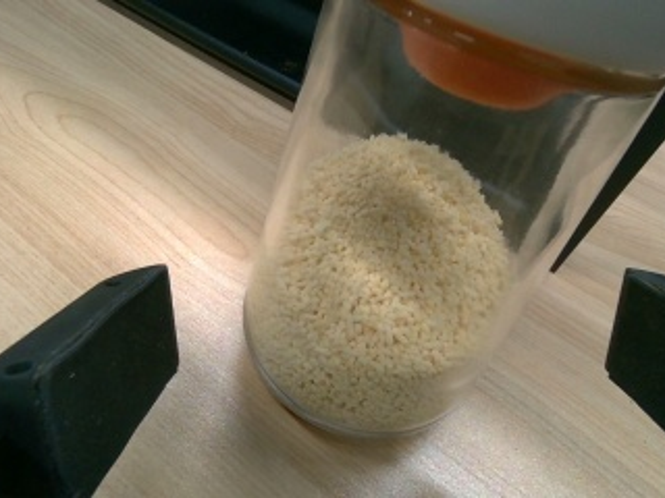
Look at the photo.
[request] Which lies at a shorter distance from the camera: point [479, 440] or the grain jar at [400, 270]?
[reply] the grain jar at [400, 270]
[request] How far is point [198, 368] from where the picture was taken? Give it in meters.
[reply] 0.077 m
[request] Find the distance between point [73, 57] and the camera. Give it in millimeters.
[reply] 134 mm
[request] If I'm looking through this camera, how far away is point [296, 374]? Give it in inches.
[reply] 2.5 in
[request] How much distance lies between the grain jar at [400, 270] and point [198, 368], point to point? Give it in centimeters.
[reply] 4.1 cm
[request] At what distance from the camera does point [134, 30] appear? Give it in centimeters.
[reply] 15.4 cm
